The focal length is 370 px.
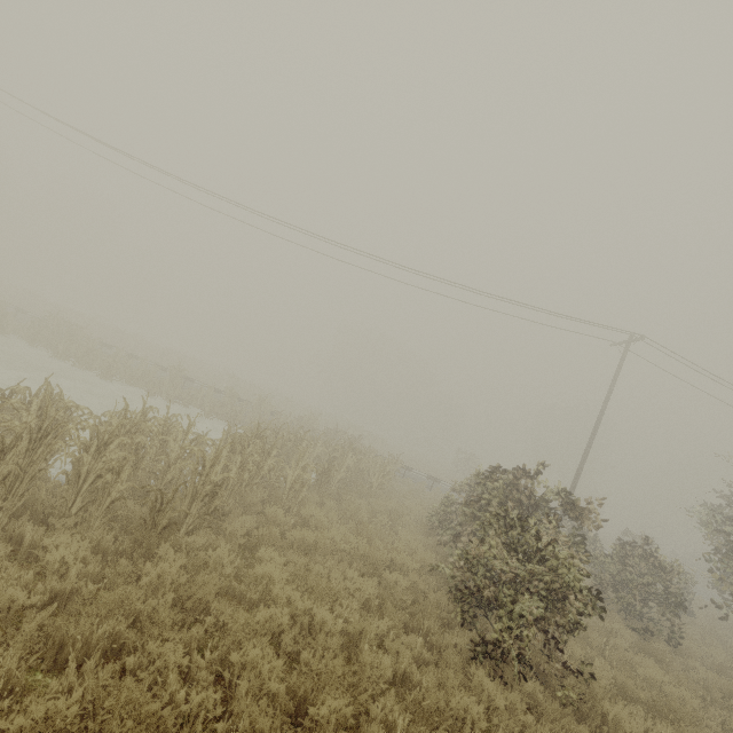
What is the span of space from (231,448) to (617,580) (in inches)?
527

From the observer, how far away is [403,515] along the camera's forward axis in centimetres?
1312

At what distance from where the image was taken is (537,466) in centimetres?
930

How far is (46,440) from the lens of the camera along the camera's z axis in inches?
210

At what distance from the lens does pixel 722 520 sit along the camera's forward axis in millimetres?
12930

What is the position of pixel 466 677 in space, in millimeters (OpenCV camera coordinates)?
(1475, 4577, 5395)

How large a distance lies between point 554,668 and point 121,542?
7661 millimetres

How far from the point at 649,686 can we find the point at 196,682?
31.7 ft

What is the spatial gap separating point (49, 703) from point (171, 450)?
548cm

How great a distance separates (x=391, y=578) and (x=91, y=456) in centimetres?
602

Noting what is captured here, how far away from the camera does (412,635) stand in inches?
238

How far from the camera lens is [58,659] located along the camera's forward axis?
361 centimetres

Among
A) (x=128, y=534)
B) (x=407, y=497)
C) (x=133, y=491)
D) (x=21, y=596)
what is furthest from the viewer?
(x=407, y=497)

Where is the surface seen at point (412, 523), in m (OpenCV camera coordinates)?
(1.65, 5.60, 13.04)

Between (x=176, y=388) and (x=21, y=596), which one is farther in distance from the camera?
(x=176, y=388)

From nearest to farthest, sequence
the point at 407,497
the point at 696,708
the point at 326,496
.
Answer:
1. the point at 696,708
2. the point at 326,496
3. the point at 407,497

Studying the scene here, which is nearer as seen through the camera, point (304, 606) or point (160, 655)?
point (160, 655)

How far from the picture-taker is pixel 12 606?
12.5 feet

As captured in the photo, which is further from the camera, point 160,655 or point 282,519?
point 282,519

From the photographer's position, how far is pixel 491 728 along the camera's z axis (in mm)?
4898

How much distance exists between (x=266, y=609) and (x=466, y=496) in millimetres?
9452

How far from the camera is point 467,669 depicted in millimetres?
5988
